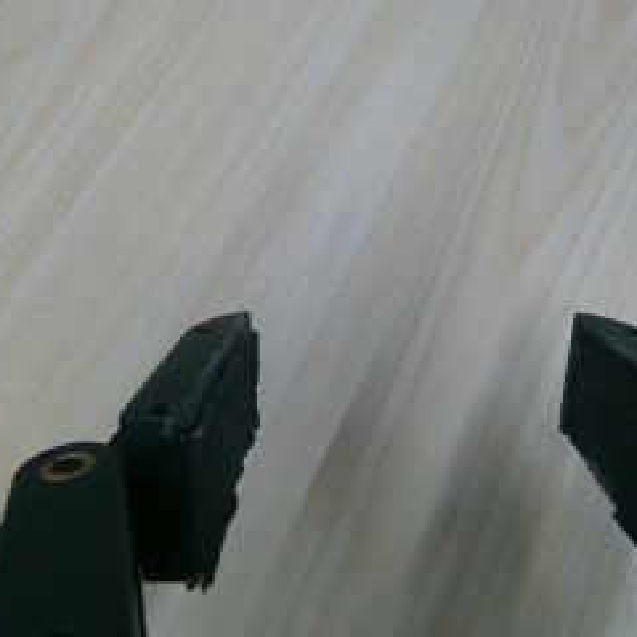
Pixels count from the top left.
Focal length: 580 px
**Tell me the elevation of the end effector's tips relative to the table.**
2.0 cm

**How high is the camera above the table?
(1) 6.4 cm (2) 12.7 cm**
2

